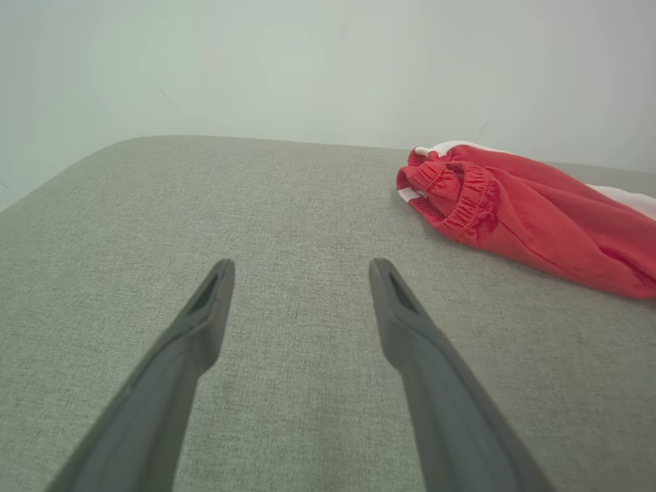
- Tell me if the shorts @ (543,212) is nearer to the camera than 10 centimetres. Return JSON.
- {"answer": false}
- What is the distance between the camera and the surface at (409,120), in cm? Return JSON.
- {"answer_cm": 62.7}
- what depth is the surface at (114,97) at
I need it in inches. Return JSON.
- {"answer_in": 23.4}
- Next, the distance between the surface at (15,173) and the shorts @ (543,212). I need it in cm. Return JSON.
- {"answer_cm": 97.8}
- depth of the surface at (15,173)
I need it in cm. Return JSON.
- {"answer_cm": 67.2}
